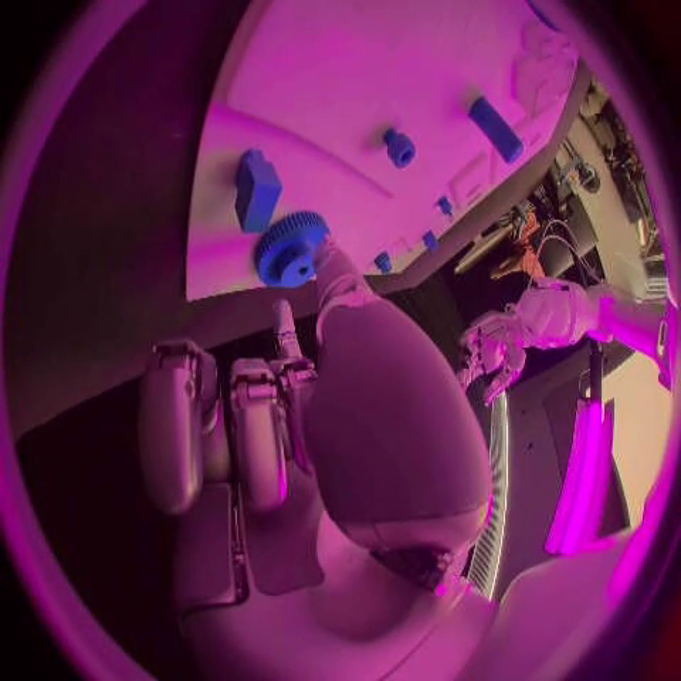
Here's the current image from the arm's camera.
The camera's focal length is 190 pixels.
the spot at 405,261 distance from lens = 345 millimetres
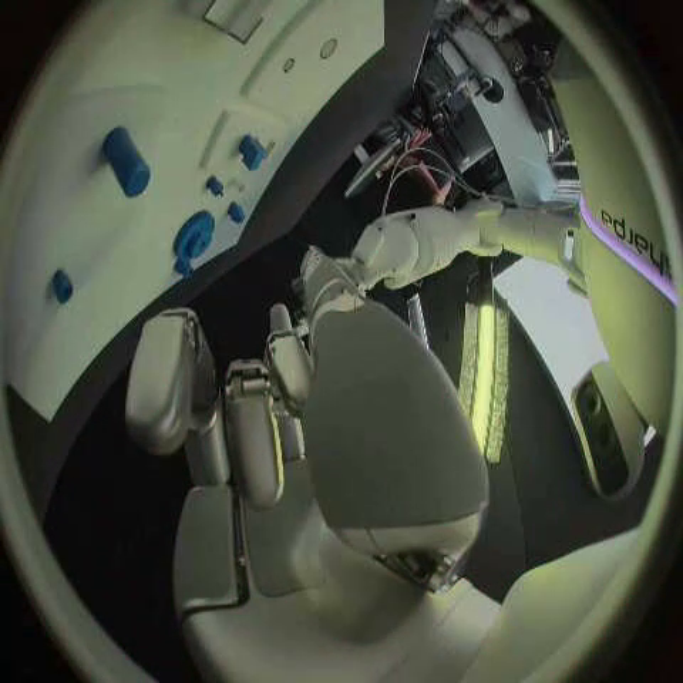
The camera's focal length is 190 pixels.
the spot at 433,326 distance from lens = 2134 millimetres
